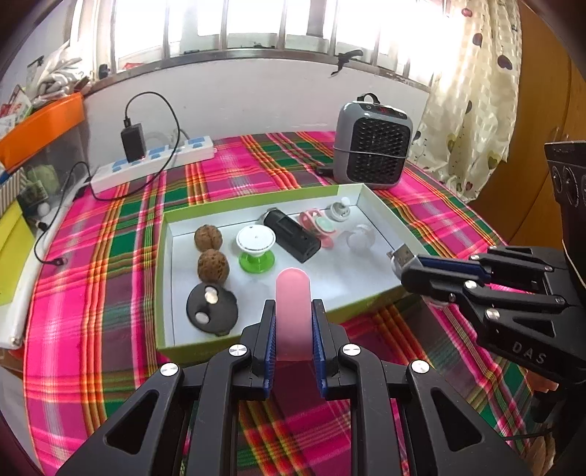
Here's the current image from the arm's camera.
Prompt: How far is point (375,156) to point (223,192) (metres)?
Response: approximately 0.218 metres

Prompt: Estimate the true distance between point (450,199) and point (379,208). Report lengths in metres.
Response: approximately 0.242 metres

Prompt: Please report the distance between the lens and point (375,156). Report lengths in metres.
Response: approximately 0.283 metres

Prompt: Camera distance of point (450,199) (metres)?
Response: approximately 0.361 metres

